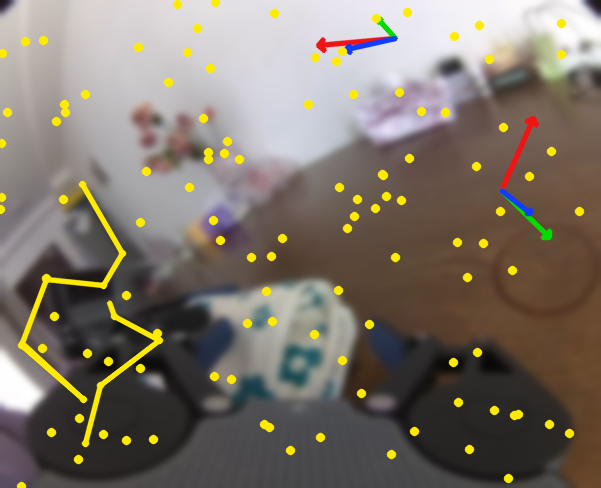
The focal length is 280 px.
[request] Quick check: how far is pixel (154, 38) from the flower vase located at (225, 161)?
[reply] 0.67 m
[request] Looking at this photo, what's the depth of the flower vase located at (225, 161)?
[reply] 0.98 m
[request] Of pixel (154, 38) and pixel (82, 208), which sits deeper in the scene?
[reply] pixel (82, 208)
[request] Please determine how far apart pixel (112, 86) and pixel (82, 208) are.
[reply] 2.08 m
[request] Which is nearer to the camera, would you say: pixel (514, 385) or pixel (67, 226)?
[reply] pixel (514, 385)
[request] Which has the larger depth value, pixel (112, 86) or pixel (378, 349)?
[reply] pixel (112, 86)
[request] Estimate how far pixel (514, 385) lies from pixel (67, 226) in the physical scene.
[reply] 3.59 m
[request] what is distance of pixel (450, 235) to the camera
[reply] 0.21 m
